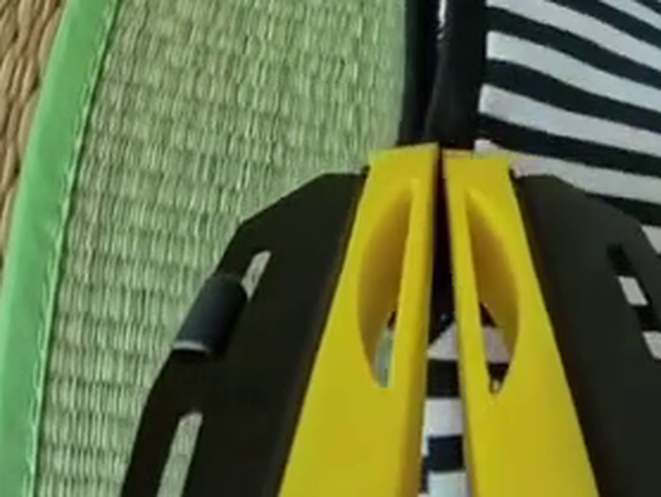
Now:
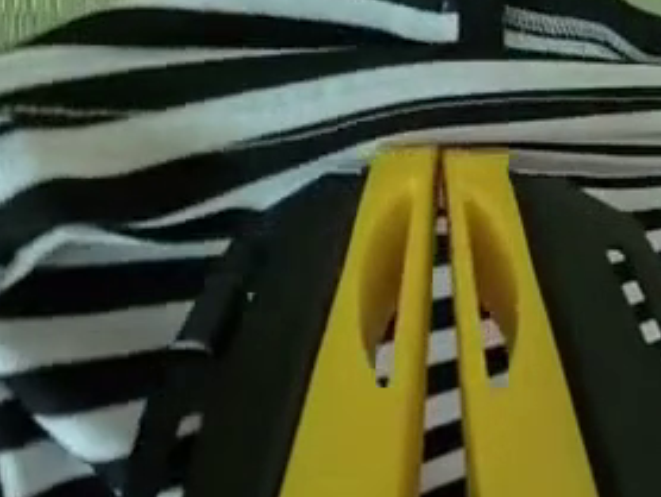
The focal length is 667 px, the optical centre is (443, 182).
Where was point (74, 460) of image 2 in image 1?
out of view
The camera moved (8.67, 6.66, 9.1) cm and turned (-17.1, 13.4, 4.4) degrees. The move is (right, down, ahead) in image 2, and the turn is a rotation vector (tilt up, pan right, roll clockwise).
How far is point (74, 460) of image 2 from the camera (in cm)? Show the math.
Same point in image 1: out of view, so can't triangulate
Depth ~ 14.3 cm
